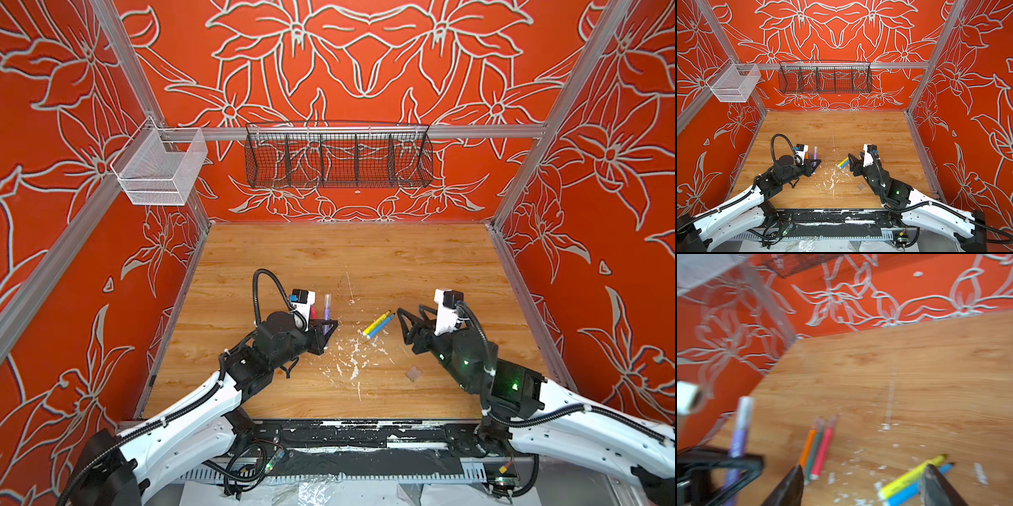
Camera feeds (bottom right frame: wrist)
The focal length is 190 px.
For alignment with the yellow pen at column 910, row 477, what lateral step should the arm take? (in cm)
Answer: 7.8 cm to the right, more or less.
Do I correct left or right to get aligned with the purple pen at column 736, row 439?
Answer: I'd say left.
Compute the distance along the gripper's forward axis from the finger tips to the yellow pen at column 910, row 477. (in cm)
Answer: Estimated 13.8 cm.
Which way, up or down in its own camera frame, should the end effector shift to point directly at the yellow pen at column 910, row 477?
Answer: Down, as the camera sees it.
